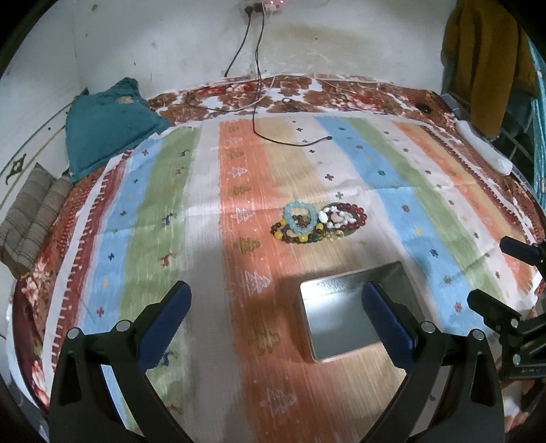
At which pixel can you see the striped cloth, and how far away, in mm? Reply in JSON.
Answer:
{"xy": [154, 211], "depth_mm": 372}

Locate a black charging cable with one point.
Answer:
[293, 144]

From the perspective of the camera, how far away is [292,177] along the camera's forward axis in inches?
17.22

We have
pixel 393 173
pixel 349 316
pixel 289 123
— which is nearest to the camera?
pixel 349 316

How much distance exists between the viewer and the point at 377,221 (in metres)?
0.362

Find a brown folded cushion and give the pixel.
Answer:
(31,211)

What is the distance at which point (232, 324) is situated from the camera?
243 mm

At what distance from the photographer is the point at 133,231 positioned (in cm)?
34.1

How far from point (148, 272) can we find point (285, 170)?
0.343 meters

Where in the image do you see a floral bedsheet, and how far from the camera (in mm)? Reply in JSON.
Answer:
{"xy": [306, 91], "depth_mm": 761}

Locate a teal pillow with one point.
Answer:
[105,126]

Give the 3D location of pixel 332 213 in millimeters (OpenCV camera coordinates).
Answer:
(102, -22, 375)

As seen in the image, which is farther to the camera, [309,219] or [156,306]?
[309,219]

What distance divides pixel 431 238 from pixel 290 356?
1.125ft

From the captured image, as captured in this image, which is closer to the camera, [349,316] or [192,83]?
[349,316]

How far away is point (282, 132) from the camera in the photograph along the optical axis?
559 millimetres

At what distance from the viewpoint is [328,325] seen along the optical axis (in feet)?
0.809

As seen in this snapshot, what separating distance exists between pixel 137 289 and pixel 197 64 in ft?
3.136

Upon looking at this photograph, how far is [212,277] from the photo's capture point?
0.288m

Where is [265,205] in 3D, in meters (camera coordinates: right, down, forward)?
(-0.021, -0.035, 0.385)

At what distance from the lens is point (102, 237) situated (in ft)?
1.076

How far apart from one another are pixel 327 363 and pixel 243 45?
3.602 feet
